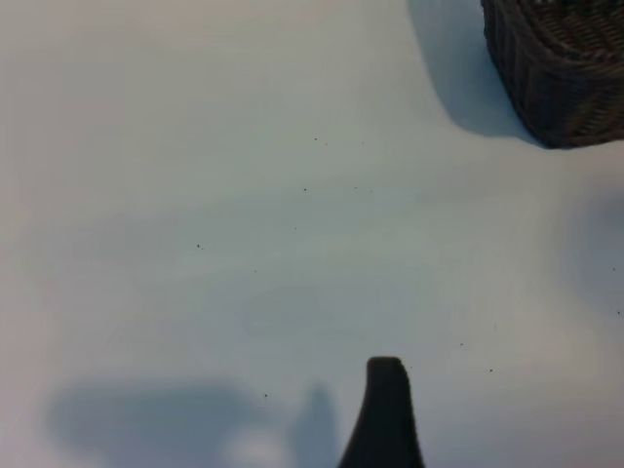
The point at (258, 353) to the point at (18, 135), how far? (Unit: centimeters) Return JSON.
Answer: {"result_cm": 29}
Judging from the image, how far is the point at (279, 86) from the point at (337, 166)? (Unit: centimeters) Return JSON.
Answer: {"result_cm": 11}
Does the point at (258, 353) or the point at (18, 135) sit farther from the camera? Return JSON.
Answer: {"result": "point at (18, 135)"}
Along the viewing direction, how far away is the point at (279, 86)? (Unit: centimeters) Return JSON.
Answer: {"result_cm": 46}
